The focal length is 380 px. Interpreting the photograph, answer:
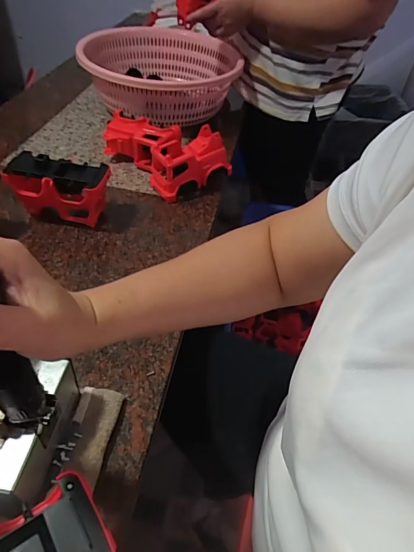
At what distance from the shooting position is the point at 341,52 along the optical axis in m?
0.85

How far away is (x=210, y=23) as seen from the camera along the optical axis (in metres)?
0.84

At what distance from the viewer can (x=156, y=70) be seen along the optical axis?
110.0 cm

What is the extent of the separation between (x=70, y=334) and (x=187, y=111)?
77.6 cm

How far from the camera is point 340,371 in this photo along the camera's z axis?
0.20 metres

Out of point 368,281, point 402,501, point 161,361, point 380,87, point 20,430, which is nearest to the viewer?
point 402,501

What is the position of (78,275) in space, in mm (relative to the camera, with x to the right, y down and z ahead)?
(-193, -1, 577)

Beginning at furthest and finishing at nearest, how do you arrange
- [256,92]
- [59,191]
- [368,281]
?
[256,92], [59,191], [368,281]

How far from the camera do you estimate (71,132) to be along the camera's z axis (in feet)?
2.90

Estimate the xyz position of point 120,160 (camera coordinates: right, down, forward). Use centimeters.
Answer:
(-18.2, -24.2, 80.8)

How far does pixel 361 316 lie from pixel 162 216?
1.773 ft

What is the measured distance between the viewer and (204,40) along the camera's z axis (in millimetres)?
1043

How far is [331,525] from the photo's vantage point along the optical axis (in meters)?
0.18

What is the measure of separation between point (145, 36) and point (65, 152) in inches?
18.26

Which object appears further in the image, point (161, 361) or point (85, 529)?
point (161, 361)

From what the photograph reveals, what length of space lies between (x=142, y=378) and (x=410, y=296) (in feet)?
1.15

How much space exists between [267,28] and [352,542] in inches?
36.33

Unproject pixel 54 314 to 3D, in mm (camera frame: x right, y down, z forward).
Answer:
(-89, 22, 223)

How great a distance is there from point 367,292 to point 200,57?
3.475 feet

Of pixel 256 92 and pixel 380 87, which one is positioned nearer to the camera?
pixel 256 92

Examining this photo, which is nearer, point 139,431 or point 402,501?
point 402,501

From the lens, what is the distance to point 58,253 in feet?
2.00

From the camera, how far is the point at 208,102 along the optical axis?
901 mm
